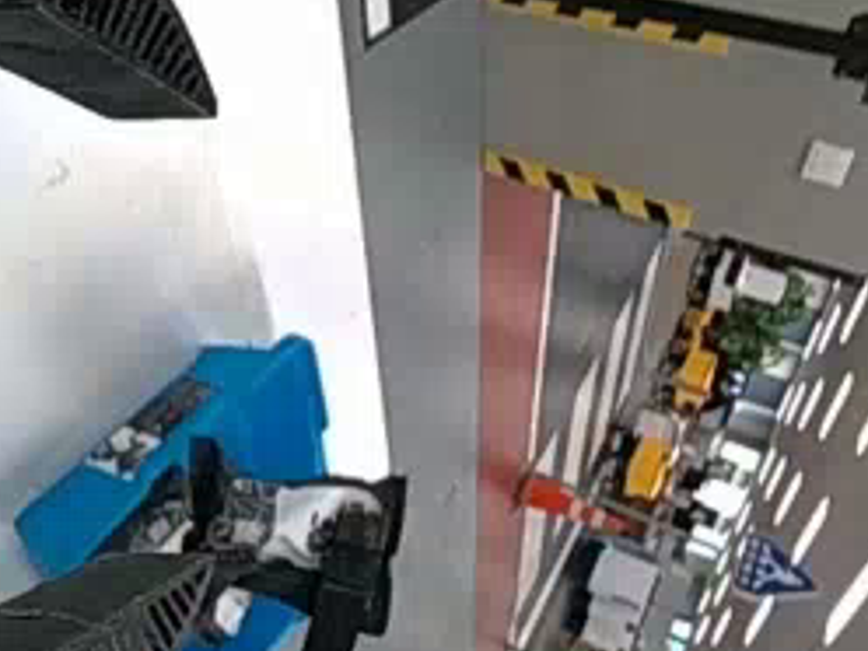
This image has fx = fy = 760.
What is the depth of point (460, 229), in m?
2.911
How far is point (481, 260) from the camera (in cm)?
325.1
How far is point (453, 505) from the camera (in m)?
4.044
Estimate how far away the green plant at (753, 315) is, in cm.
1070.8
